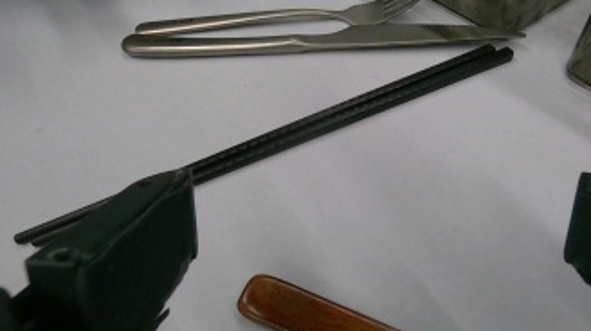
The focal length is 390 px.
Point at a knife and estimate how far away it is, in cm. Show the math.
Pixel: (390, 35)
Opposite edges: (123, 47), (514, 32)
Apparent size = √((514 − 123)² + (47 − 32)²) = 391 px
Real size ≈ 22.5 cm
Distance = focal length × real size / apparent size = 390 × 22.5 / 391 = 22.4 cm
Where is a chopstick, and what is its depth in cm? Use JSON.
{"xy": [485, 58], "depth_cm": 20.4}
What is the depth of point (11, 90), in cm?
22.4
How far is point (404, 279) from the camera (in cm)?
13.9
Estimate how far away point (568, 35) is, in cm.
21.9
